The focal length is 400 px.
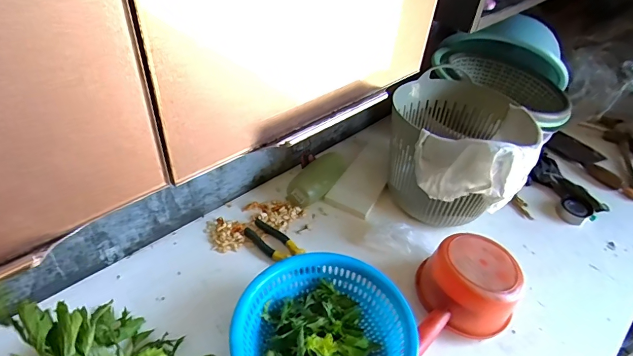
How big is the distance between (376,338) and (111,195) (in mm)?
500

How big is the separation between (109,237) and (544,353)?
75.2 cm

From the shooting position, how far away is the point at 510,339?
0.66m

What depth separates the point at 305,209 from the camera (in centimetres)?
84.1

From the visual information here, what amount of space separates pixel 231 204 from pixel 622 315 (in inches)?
30.13

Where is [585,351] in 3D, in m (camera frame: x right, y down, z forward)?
(0.449, 0.290, 0.665)

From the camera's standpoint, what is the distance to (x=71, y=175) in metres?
0.24

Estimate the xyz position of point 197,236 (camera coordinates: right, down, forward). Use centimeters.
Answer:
(-23.3, 11.4, 77.8)

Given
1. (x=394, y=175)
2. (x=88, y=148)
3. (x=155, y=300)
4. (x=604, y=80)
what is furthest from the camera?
(x=604, y=80)

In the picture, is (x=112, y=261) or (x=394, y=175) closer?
(x=112, y=261)

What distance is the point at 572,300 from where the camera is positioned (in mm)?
735

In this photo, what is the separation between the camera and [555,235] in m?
0.85

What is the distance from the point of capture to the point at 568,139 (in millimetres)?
1113

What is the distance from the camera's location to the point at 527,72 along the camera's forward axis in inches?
41.96

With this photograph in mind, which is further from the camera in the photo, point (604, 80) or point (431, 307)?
point (604, 80)

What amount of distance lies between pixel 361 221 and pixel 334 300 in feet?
0.64

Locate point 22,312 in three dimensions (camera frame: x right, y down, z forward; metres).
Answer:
(-0.187, 0.085, 0.254)

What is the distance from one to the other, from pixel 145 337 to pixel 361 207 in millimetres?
487

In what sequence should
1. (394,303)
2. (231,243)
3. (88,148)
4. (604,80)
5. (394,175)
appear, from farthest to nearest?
(604,80) → (394,175) → (231,243) → (394,303) → (88,148)

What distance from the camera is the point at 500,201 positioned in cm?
72.0

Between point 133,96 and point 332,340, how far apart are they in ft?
1.56

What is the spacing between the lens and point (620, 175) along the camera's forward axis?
100.0cm

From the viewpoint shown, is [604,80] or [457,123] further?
[604,80]
